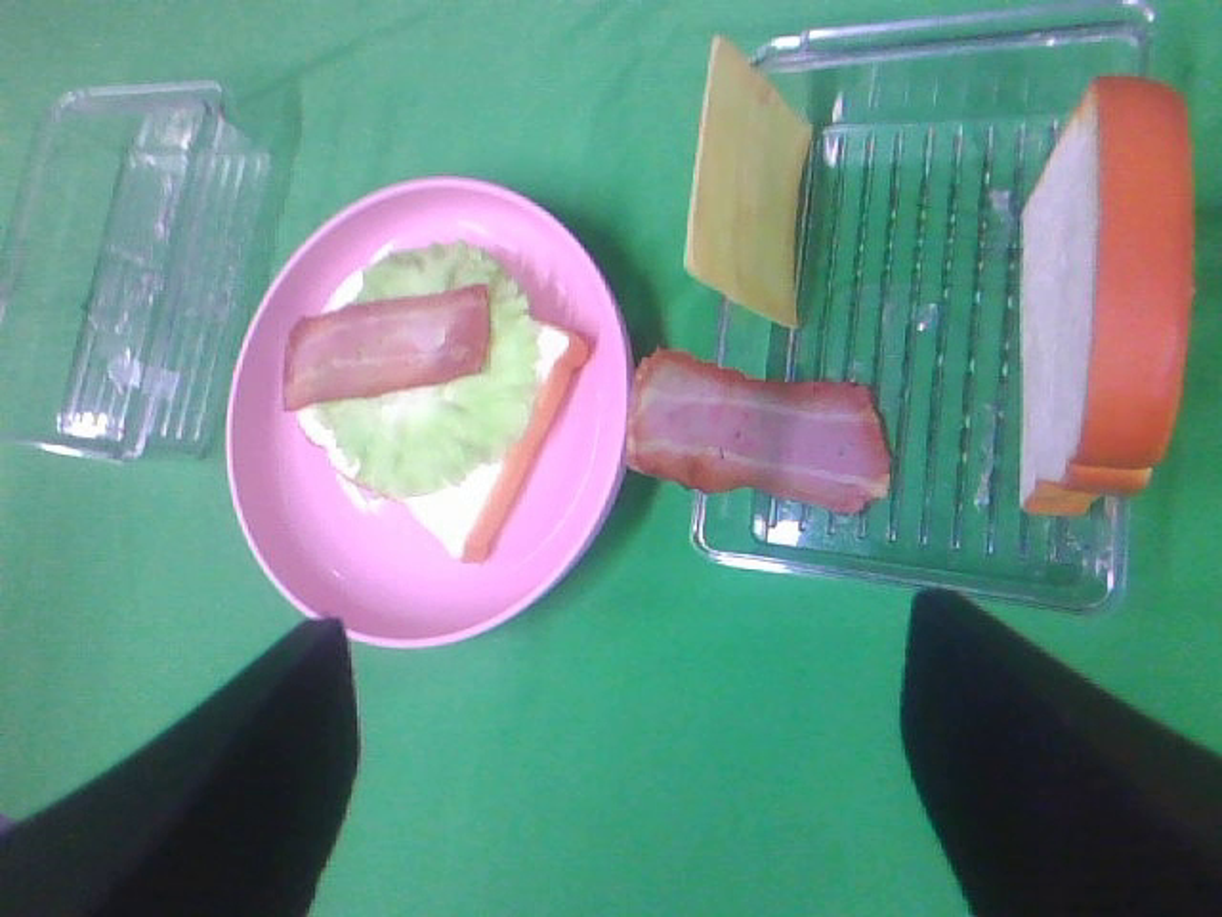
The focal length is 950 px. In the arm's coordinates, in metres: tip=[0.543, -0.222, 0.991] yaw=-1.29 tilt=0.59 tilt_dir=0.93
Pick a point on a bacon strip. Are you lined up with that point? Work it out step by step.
Bacon strip: at (711, 428)
Where the gripper would land: (863, 595)
Error right in the picture ≈ -0.046 m
Error up in the picture ≈ 0.058 m
Picture right, in the arm's axes = (cos(yaw), sin(yaw)) = (cos(-1.29), sin(-1.29)) = (0.277, -0.961)
Picture up, in the arm's axes = (-sin(yaw), cos(yaw)) = (0.961, 0.277)
Move = error right * picture right + error up * picture up = -0.046 * (0.277, -0.961) + 0.058 * (0.961, 0.277) = (0.043, 0.060) m
Target = tip + move = (0.543, -0.222) + (0.043, 0.060) = (0.586, -0.162) m
Length of the move = sqrt(0.043^2 + 0.060^2) = 0.074 m
Lined up (within 0.02 m)? 0.074 >= 0.02, so no
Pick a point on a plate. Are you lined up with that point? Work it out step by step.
Plate: at (354, 562)
Where the gripper would land: (863, 595)
Error right in the picture ≈ -0.226 m
Error up in the picture ≈ 0.006 m
Picture right, in the arm's axes = (cos(yaw), sin(yaw)) = (cos(-1.29), sin(-1.29)) = (0.277, -0.961)
Picture up, in the arm's axes = (-sin(yaw), cos(yaw)) = (0.961, 0.277)
Move = error right * picture right + error up * picture up = -0.226 * (0.277, -0.961) + 0.006 * (0.961, 0.277) = (-0.057, 0.219) m
Target = tip + move = (0.543, -0.222) + (-0.057, 0.219) = (0.486, -0.003) m
Length of the move = sqrt((-0.057)^2 + 0.219^2) = 0.226 m
Lined up (within 0.02 m)? 0.226 >= 0.02, so no
